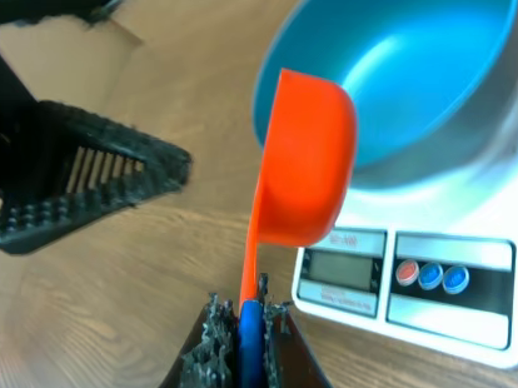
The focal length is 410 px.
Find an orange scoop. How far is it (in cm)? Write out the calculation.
Position in the image: (309, 144)
Endpoints: (256, 185), (341, 202)
Apparent span = sqrt((341 - 256)**2 + (202 - 185)**2) = 87 px
Real span ~ 2.7 cm
Distance from the camera = focal length * real span / apparent span = 410 * 2.7 / 87 = 12.7 cm
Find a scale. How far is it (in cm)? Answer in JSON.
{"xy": [416, 273], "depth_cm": 23.9}
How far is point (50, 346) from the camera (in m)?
0.588
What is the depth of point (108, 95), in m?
0.935
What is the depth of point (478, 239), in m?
0.222
